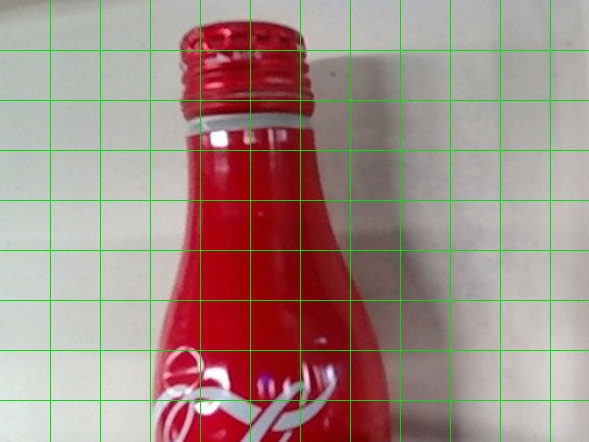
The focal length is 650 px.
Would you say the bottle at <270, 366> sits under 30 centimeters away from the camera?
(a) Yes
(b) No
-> a
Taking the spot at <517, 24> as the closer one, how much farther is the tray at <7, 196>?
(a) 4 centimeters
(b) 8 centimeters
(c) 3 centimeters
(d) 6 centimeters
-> d
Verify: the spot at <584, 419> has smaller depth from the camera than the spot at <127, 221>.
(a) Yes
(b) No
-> a
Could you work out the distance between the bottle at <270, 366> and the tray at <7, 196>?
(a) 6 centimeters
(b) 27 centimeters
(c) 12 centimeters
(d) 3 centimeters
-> c
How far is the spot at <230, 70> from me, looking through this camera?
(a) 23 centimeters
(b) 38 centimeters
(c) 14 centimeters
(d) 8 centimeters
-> c
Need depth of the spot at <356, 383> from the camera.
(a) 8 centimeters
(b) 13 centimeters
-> b
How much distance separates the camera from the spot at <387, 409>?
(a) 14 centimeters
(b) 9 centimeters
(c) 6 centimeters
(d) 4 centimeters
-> a
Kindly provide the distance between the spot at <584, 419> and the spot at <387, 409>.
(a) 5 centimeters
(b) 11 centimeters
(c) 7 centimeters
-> a
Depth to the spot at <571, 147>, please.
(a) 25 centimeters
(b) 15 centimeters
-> b
